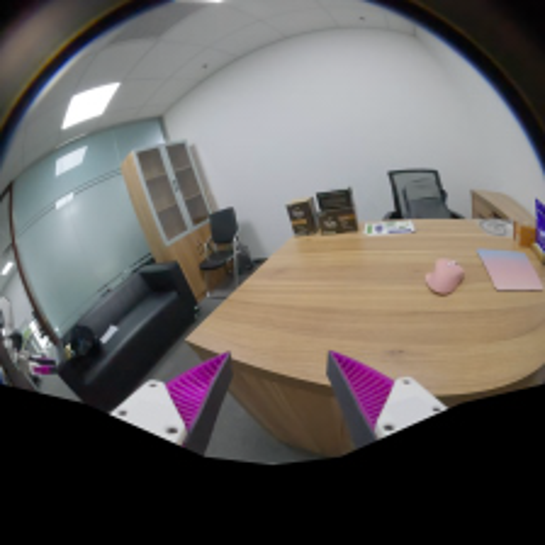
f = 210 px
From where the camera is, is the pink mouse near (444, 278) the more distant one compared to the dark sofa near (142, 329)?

nope

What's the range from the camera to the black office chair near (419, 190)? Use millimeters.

I'd estimate 1074 mm.

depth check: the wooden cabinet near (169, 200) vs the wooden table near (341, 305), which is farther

The wooden cabinet is more distant.

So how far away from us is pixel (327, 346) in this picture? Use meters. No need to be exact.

The camera is 0.34 m from pixel (327, 346).

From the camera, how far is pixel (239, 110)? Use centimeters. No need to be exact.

Depth: 182 cm.

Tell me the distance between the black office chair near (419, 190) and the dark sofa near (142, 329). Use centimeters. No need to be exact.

I'd say 223 cm.

